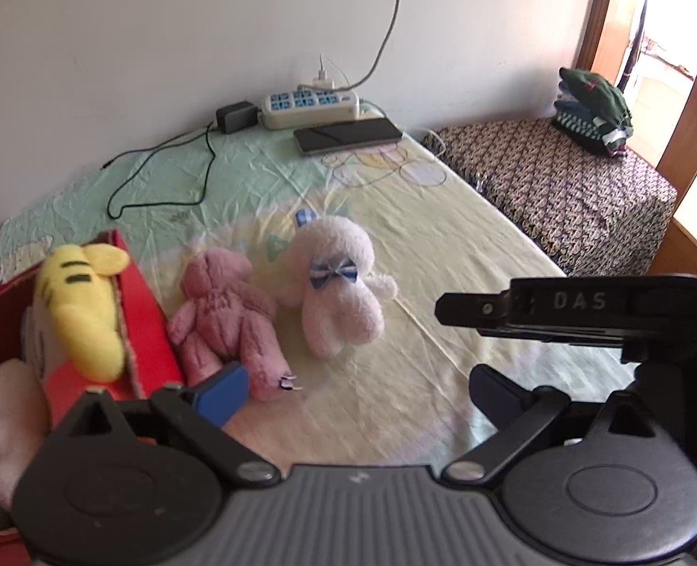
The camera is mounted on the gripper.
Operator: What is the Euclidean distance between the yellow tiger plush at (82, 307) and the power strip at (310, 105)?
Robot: About 520 mm
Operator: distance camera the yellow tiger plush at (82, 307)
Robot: About 150 mm
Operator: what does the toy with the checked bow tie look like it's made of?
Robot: It looks like soft, fuzzy plush fabric.
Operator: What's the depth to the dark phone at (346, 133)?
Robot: About 542 mm
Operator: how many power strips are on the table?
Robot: just one
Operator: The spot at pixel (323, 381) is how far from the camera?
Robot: About 294 mm
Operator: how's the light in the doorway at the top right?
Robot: very bright, washed out
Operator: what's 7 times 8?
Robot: 56
